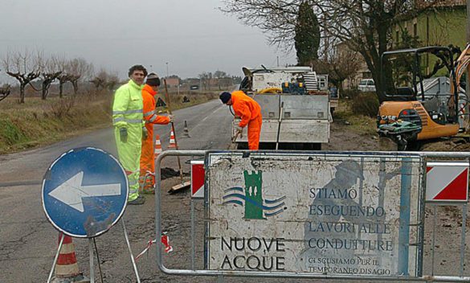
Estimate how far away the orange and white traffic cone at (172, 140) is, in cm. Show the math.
Opposite edges: (172, 130), (170, 148)
Physical size ~ 36.2 cm
Size in pixels = sqrt((172 - 170)**2 + (148 - 130)**2) = 18 px
Focal length ~ 570 px
Depth = focal length * physical size / size in pixels = 570 * 36.2 / 18 = 1146.3 cm
